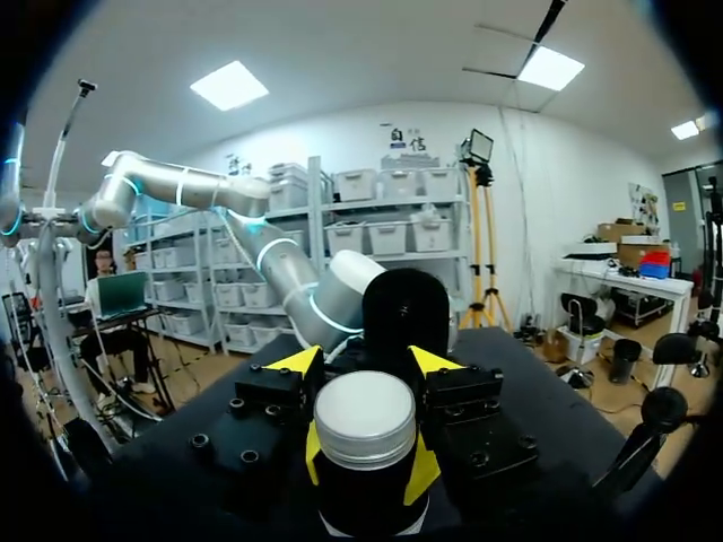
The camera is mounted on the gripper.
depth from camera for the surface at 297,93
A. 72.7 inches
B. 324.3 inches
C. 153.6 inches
A
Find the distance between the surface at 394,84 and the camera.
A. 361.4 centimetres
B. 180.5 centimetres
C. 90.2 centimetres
B
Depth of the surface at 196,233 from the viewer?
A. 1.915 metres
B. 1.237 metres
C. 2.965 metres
A
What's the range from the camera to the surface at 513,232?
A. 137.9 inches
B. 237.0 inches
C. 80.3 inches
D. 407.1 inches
C
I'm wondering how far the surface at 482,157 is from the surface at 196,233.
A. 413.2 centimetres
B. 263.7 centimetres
B
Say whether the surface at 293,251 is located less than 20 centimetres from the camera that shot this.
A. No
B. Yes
A
